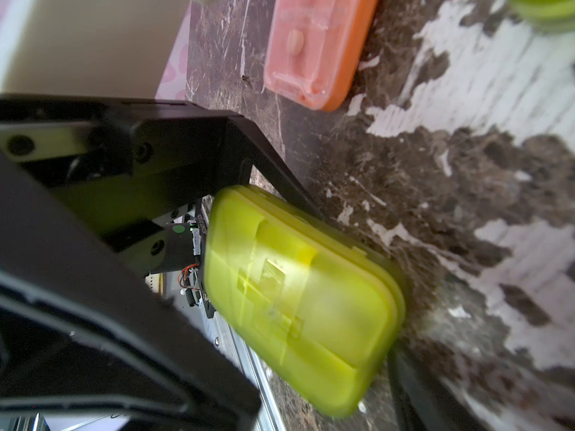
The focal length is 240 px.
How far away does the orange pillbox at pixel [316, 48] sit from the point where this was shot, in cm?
10.9 centimeters
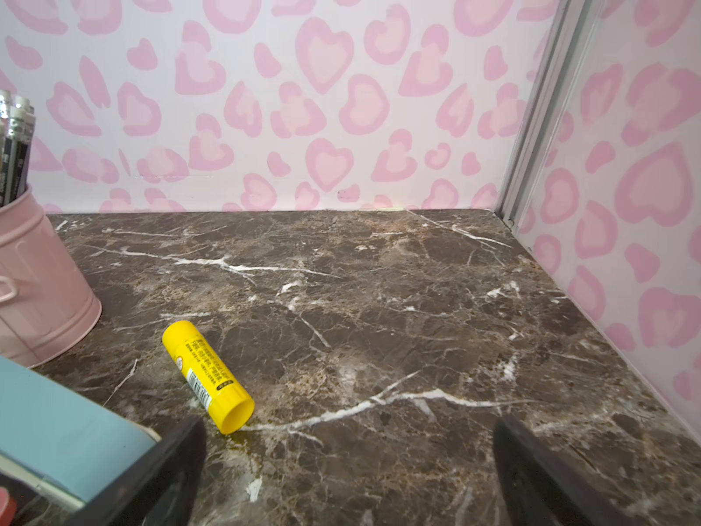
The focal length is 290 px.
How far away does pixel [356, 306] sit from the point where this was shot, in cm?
29.7 centimeters
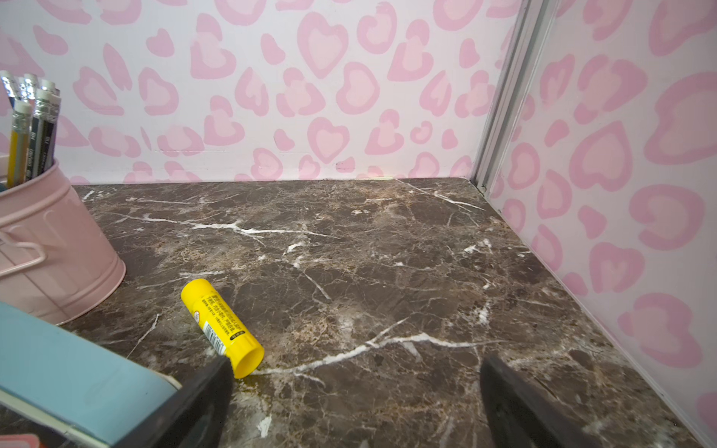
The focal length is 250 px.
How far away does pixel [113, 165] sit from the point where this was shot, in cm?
43.9 centimeters
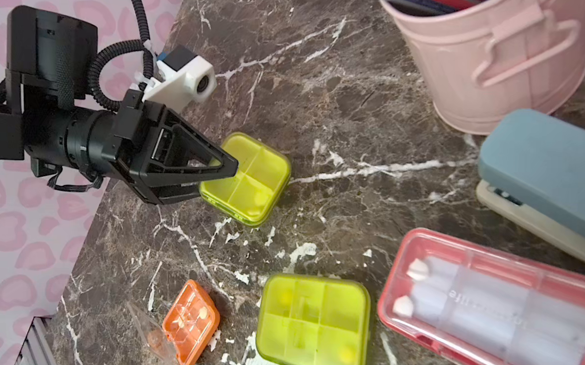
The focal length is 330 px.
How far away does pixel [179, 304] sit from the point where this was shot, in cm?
35.7 centimeters
